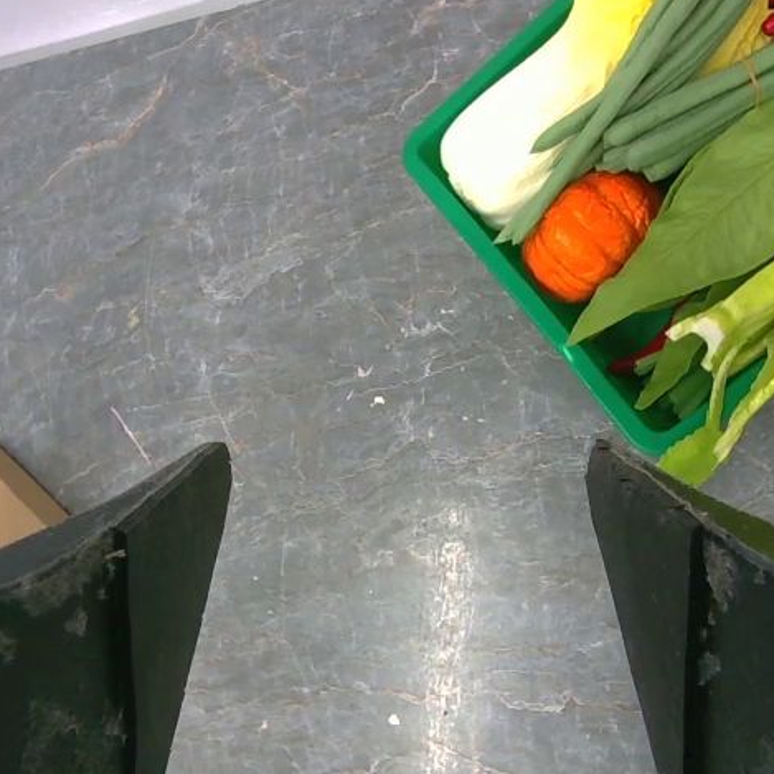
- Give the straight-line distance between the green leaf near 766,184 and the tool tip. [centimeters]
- That's about 23.9 cm.
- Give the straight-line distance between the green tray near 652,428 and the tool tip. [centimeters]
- That's about 20.2 cm.
